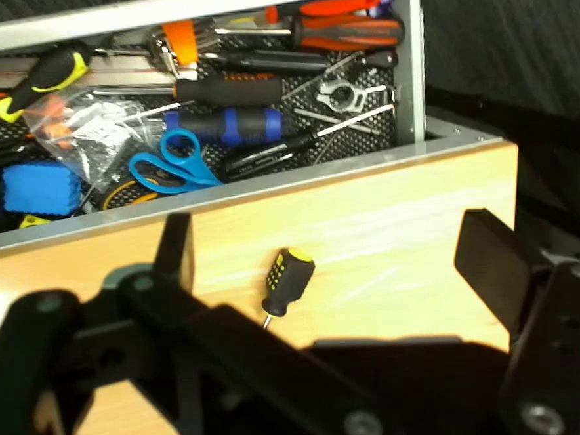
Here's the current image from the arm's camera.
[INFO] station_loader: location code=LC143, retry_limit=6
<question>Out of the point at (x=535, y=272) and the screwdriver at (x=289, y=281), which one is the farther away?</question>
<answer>I'd go with the screwdriver at (x=289, y=281).</answer>
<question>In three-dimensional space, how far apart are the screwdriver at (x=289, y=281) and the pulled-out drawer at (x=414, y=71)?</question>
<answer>Somewhere around 25.0 centimetres.</answer>
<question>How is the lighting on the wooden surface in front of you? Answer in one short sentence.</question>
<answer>The wooden surface is brightly lit, with some washed-out glare.</answer>
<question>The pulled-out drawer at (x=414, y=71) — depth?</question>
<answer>Depth: 49.1 centimetres.</answer>
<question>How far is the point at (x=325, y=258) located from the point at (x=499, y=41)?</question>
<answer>Around 122.2 centimetres.</answer>
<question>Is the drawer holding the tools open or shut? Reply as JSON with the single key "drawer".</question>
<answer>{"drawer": "open"}</answer>
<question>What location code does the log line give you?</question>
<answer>Location code LC143</answer>
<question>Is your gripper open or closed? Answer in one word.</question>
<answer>Open</answer>
